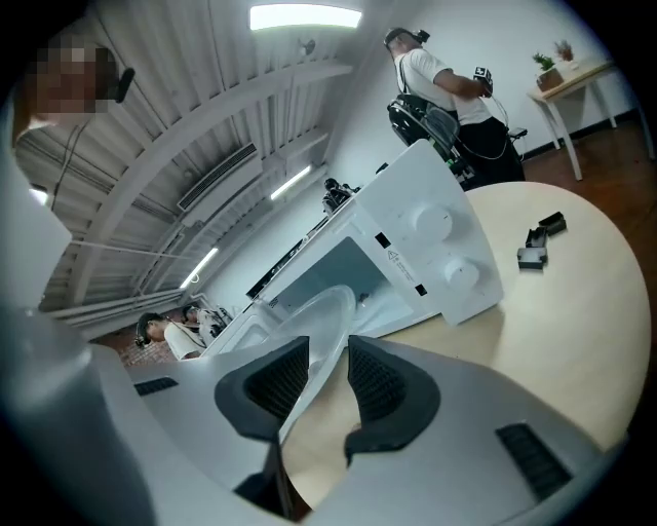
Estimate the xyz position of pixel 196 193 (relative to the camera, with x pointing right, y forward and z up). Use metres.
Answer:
(-1.889, 1.756, 0.972)

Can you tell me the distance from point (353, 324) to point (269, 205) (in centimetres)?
419.0

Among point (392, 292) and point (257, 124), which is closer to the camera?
point (392, 292)

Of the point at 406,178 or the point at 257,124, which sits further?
the point at 257,124

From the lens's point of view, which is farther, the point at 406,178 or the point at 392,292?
the point at 392,292

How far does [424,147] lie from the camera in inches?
4.39

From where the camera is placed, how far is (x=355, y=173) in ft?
11.815

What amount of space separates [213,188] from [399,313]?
282.7 cm

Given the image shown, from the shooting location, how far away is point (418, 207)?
0.140 metres

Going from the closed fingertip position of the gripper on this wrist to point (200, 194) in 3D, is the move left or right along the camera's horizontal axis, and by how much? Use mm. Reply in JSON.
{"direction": "left", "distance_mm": 1837}

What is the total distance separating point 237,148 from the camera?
79.28 inches

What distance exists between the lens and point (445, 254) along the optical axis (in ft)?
0.497

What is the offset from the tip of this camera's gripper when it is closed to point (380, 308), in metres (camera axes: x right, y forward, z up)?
(0.127, 0.223, -0.055)

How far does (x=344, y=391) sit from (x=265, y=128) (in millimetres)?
3305

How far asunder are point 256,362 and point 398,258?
204 millimetres

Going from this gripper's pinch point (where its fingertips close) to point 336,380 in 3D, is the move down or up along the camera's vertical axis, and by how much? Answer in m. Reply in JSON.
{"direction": "down", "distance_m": 0.221}

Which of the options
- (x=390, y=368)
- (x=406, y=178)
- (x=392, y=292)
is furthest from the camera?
(x=392, y=292)

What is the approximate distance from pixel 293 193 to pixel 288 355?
4443mm

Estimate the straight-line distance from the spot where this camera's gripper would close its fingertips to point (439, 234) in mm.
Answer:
144

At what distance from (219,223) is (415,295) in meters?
3.943

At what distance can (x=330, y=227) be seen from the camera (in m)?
0.219

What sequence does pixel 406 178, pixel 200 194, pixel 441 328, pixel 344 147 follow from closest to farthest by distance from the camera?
pixel 406 178
pixel 441 328
pixel 200 194
pixel 344 147

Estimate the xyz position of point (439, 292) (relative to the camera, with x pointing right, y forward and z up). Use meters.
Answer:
(0.149, 0.177, -0.042)

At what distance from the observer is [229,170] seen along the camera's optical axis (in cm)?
190.9

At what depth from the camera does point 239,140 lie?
6.215ft

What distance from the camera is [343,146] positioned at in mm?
3161

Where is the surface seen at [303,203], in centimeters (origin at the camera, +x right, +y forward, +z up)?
(-65.7, 417.0, 158.7)
